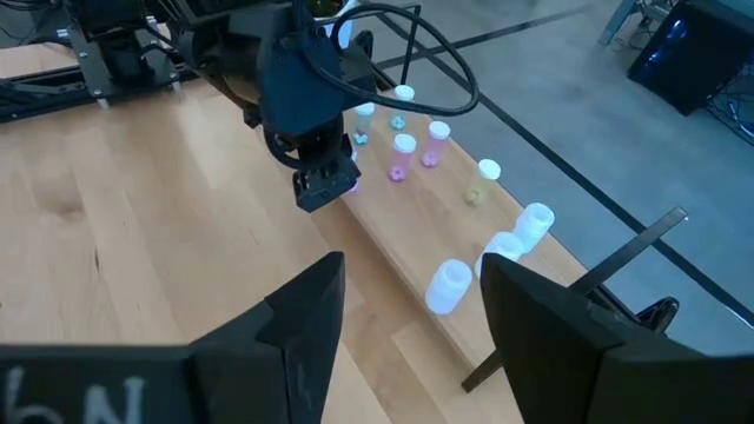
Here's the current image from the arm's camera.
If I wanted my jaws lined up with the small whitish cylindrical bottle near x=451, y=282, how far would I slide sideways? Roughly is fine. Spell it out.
Fifty-nine millimetres to the right

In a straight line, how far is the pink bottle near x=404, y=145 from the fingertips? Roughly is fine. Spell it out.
Three hundred fifty-nine millimetres

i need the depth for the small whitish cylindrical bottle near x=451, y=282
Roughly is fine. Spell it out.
Three hundred fifty millimetres

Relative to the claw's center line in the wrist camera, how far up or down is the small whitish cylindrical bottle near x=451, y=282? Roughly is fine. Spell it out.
One hundred thirty-three millimetres down

